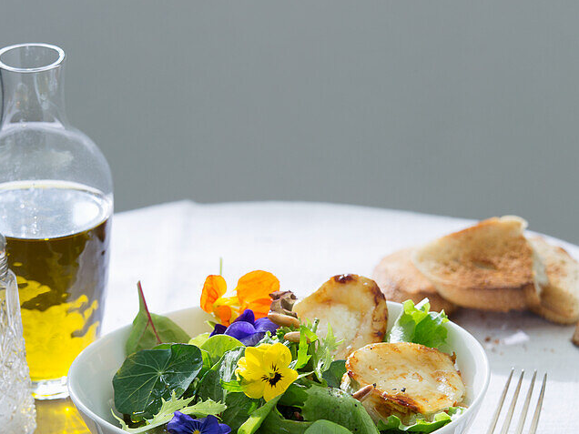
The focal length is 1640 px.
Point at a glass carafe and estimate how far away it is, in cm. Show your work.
Position in the image: (44, 211)
Edges: (20, 45), (65, 394)
Apparent span = sqrt((65 - 20)^2 + (394 - 45)^2) = 352 px
True span: about 20.6 cm
Depth = focal length * true span / apparent span = 1640 * 20.6 / 352 = 96.0 cm
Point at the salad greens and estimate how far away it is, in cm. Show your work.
Position in the image: (260, 388)
Edges: (113, 381), (459, 408)
Apparent span = sqrt((459 - 113)^2 + (408 - 381)^2) = 347 px
True span: about 17.0 cm
Depth = focal length * true span / apparent span = 1640 * 17.0 / 347 = 80.3 cm
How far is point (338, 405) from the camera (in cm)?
77.8
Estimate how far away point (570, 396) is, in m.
0.952
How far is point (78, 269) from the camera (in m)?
0.947
